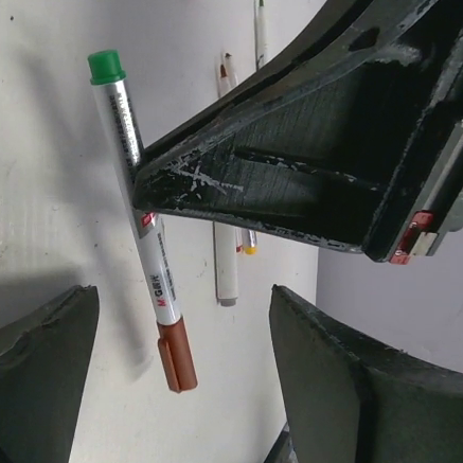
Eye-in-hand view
Are you pointing at the green cap closely enough that the miss is under 40 millimetres? (Y/N) Answer: N
How far does the hand need to go straight ahead to be even with the green cap? Answer: approximately 27 millimetres
